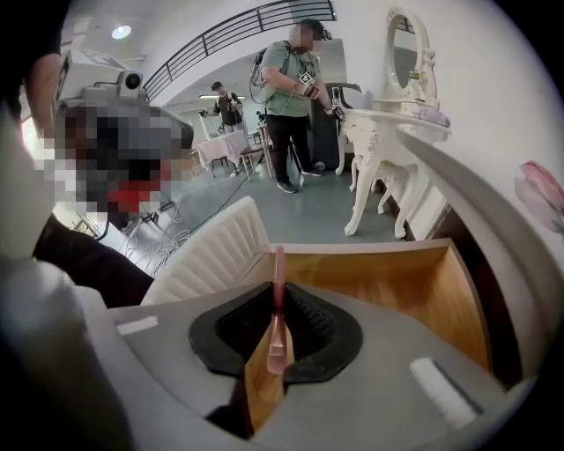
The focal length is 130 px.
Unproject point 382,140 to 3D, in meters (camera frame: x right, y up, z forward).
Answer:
(0.453, 0.368, 0.460)

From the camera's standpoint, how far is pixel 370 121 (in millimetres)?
431

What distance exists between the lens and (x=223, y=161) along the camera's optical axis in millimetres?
2816

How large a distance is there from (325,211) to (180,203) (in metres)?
2.17

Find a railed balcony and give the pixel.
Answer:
[237,25]

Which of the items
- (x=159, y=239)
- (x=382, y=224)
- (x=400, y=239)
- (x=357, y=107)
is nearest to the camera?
(x=400, y=239)

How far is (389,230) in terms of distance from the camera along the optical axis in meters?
0.86

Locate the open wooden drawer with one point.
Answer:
[397, 282]

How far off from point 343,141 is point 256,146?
1127 mm

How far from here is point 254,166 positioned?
231.3 centimetres

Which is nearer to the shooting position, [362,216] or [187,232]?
[362,216]

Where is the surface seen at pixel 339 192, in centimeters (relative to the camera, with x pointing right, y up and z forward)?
(60.6, 30.6, 130.8)

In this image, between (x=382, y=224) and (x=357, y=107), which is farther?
(x=357, y=107)

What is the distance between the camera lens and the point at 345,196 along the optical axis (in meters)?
1.24

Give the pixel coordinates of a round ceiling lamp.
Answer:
(122,32)

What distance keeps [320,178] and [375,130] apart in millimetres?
1150

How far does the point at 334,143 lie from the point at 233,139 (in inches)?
61.37

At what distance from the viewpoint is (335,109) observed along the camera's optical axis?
0.91 metres

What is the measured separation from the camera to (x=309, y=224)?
1074 mm

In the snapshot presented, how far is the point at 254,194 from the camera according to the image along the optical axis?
159.0cm
